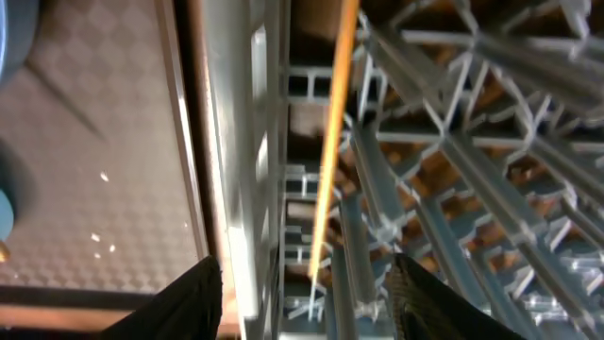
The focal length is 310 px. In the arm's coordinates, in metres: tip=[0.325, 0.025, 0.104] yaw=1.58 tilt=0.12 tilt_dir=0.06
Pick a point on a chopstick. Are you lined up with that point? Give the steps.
Chopstick: at (330, 161)
Where the gripper would land: (299, 128)
Offset right in the image ≈ 0.019 m
Offset up in the image ≈ -0.013 m
Image right, in the arm's axes = (cos(yaw), sin(yaw)) = (cos(1.58), sin(1.58)) = (-0.009, 1.000)
Image up, in the arm's axes = (-sin(yaw), cos(yaw)) = (-1.000, -0.009)
Move = offset right × image right + offset up × image up = 0.019 × (-0.009, 1.000) + (-0.013) × (-1.000, -0.009) = (0.013, 0.019) m
Target = tip + move = (0.325, 0.025) + (0.013, 0.019) = (0.338, 0.044) m
Length of the move = √(0.013² + 0.019²) = 0.023 m
Lined up (within 0.02 m)? 0.023 ≥ 0.02, so no
